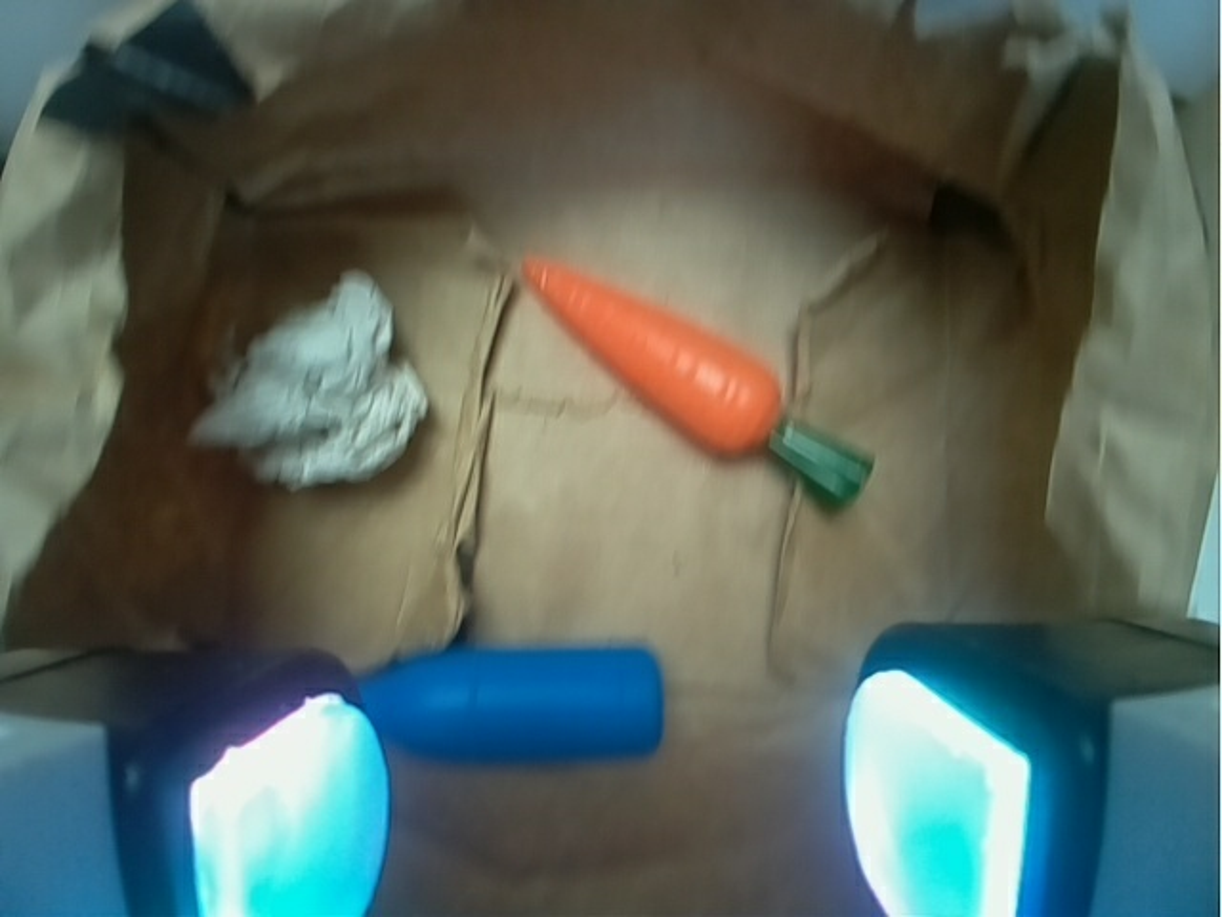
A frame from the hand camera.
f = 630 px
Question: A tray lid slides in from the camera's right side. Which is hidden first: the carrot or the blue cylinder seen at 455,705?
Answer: The carrot

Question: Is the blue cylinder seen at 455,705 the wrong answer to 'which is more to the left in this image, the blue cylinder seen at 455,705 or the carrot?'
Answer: No

